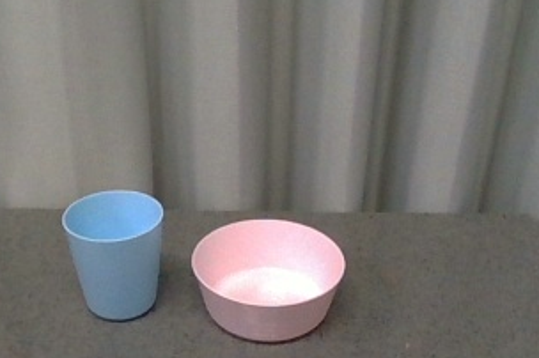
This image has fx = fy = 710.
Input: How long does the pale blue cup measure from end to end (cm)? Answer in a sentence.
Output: It comes to about 10.5 cm.
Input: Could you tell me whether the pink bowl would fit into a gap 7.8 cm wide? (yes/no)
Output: No.
